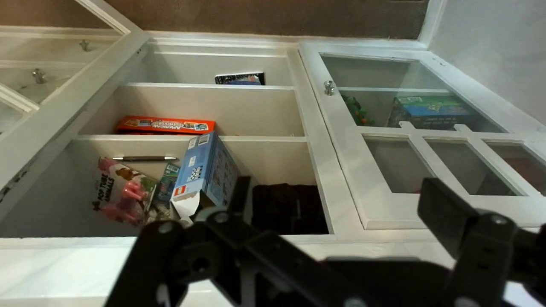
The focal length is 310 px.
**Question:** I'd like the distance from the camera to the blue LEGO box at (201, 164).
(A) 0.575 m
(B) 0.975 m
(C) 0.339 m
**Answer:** A

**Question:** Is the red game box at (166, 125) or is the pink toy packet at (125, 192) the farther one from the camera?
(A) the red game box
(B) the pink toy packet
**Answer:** A

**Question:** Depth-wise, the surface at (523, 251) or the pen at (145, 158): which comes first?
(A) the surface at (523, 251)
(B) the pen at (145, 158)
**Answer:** A

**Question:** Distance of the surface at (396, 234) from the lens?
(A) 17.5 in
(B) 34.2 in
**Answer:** A

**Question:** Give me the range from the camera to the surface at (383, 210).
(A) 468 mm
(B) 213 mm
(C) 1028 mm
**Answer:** A

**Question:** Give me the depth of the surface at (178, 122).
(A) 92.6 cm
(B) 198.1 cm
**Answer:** A

